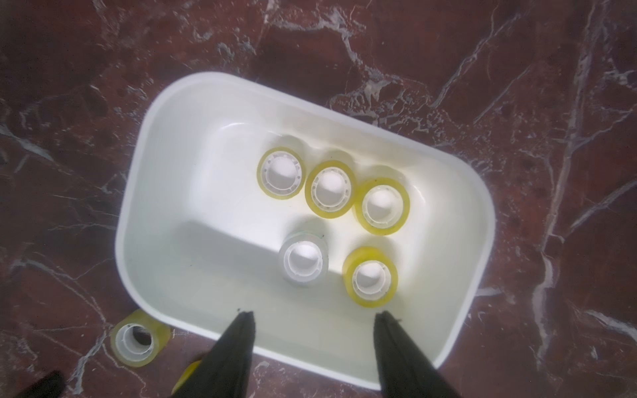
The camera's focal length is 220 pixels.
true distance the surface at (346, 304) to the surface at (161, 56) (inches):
11
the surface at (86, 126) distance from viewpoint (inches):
8
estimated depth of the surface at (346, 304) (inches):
9
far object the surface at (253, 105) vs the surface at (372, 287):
surface at (372, 287)
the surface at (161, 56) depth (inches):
8
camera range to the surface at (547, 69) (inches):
8
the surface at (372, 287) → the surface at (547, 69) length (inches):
10
